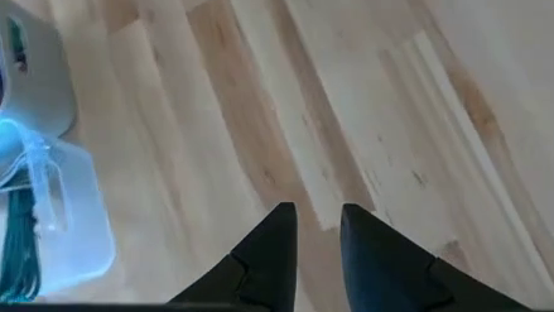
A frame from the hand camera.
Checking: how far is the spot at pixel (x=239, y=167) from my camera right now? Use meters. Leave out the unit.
0.344
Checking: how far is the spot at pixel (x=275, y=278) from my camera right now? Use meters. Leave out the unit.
0.066
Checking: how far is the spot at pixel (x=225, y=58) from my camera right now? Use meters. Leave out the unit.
0.362
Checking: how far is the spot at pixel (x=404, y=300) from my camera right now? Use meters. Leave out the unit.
0.064
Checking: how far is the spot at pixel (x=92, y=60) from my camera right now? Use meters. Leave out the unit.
0.405
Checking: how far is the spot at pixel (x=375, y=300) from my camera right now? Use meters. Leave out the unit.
0.078
